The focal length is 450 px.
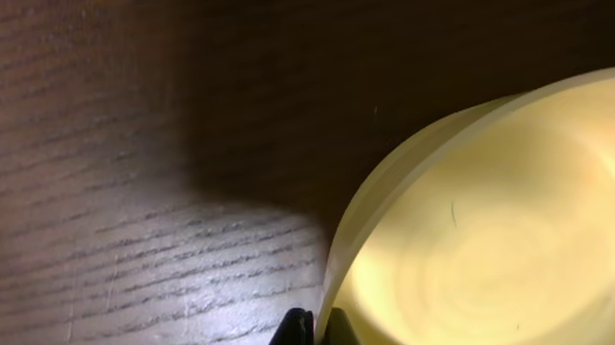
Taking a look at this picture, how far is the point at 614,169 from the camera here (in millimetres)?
112

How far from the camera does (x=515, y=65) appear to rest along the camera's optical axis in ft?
0.389

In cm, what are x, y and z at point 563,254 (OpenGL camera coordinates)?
(6.9, -2.2, -11.9)

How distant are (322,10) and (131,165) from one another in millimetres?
63

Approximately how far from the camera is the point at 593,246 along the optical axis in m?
0.119

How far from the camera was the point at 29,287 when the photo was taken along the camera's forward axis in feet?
0.402

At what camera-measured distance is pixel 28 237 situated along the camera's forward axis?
0.391 feet

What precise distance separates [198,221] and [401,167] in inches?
2.21

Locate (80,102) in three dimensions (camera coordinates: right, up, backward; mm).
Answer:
(-57, 18, -112)

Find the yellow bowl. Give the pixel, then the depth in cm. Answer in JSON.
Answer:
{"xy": [509, 239], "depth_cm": 11.7}

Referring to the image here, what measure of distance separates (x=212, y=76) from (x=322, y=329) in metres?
0.067

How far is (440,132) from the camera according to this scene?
4.55 inches

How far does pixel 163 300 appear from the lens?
12.7cm

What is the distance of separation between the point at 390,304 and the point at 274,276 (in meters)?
0.033

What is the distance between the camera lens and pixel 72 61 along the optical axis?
0.109 m
